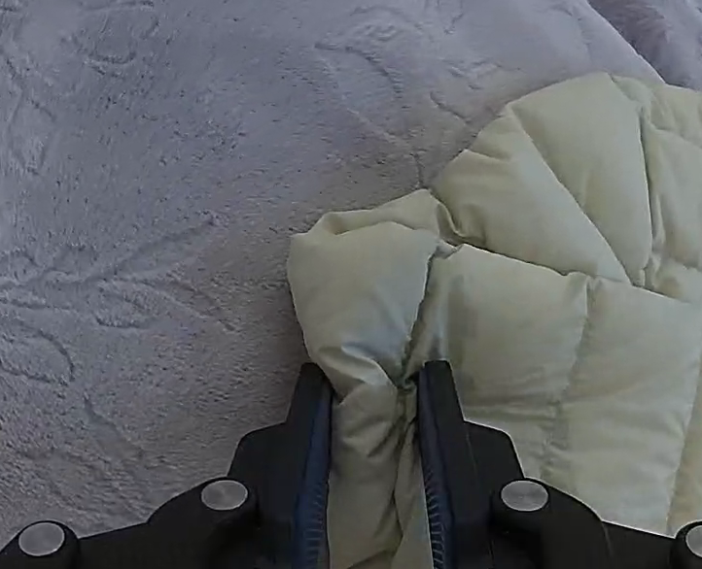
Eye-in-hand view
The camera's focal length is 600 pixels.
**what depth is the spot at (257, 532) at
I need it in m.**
0.078m

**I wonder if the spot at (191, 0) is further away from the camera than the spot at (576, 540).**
yes

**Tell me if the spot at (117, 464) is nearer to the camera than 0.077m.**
no

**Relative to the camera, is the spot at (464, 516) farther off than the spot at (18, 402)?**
no

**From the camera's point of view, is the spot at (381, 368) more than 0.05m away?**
yes

